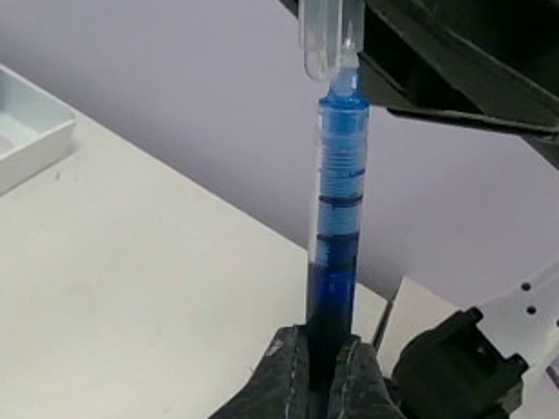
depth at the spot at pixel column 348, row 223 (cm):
13
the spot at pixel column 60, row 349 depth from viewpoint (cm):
51
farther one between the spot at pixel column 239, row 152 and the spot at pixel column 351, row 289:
spot at pixel column 239, row 152
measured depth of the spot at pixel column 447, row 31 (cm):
13
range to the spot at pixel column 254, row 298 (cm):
66
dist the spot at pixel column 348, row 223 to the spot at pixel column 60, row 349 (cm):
43
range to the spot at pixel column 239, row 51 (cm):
76
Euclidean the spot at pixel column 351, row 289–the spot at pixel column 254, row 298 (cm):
53
